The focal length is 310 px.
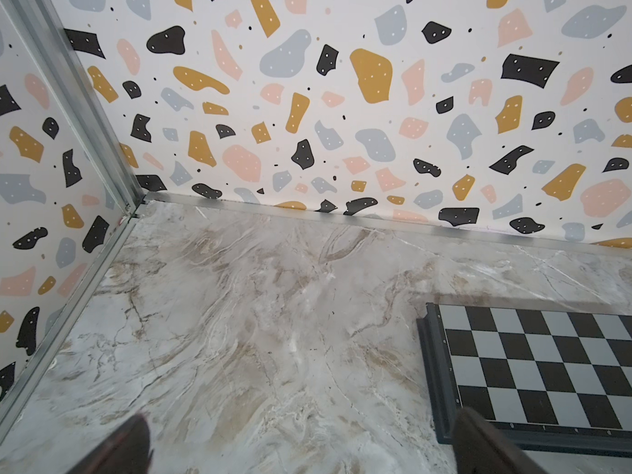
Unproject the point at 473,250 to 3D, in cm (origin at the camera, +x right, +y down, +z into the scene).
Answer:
(21.8, 1.9, 43.9)

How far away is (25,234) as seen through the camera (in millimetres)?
348

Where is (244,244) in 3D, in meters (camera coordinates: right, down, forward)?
(-0.102, 0.011, 0.428)

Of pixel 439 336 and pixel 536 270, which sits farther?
pixel 536 270

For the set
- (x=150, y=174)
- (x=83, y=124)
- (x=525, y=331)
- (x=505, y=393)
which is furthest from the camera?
(x=150, y=174)

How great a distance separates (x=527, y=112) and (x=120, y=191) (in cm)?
56.3

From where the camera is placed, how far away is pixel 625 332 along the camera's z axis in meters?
0.333

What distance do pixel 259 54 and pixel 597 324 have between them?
1.496 feet

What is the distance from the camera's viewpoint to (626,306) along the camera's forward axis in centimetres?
39.6

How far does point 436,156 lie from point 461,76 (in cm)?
9.4

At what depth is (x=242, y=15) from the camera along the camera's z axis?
12.80 inches

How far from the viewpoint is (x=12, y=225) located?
13.12 inches

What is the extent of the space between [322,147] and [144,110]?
24.4 centimetres

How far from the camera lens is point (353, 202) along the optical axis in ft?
1.575

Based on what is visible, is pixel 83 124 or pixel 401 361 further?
pixel 83 124

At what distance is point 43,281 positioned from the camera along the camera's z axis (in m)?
0.373

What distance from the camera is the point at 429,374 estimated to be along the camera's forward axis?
1.049 feet

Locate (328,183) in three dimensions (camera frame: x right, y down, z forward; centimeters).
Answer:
(1.7, -7.2, 46.0)

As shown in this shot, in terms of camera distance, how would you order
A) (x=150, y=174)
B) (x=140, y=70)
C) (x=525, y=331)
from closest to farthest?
(x=525, y=331) < (x=140, y=70) < (x=150, y=174)

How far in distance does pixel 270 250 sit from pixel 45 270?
29.0 cm

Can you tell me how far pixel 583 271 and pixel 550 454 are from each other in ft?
0.794

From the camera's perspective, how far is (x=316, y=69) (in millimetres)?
354
